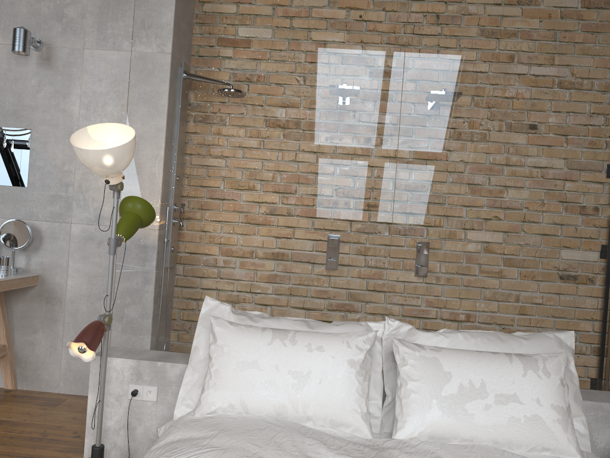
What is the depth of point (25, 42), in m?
3.277
